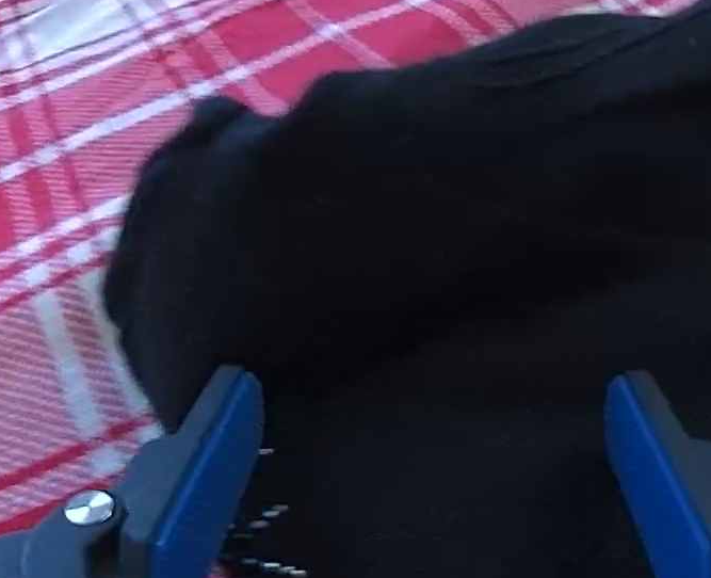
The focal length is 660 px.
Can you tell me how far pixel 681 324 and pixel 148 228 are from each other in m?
0.119

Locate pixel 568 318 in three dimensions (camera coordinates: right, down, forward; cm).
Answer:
(4.5, 0.7, 13.3)

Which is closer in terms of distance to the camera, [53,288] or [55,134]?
[53,288]

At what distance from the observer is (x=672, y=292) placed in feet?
0.437

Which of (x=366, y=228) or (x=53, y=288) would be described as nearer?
(x=366, y=228)

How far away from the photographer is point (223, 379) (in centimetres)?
11.2

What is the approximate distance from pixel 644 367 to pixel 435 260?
5.0 cm

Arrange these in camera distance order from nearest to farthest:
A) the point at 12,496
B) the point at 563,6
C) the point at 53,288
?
the point at 12,496
the point at 53,288
the point at 563,6

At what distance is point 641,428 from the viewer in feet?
0.307

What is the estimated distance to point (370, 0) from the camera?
0.243 m

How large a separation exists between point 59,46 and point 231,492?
0.698 ft

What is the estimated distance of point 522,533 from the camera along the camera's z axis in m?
0.112

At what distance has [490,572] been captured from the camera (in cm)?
10.9

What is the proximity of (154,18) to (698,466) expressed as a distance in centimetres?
25.1

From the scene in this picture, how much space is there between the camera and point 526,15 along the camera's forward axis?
0.233 meters

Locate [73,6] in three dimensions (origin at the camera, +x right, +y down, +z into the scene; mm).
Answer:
(-130, -121, 254)

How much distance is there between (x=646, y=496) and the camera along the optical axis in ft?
0.290

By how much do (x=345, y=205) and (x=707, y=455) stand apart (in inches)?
3.20

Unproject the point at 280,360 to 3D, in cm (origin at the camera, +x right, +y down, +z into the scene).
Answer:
(-1.5, 1.4, 12.9)

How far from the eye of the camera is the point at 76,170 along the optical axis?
195 mm

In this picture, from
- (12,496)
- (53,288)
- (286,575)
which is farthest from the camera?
(53,288)

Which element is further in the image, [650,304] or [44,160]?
[44,160]

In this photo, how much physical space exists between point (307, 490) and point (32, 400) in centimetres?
7.8
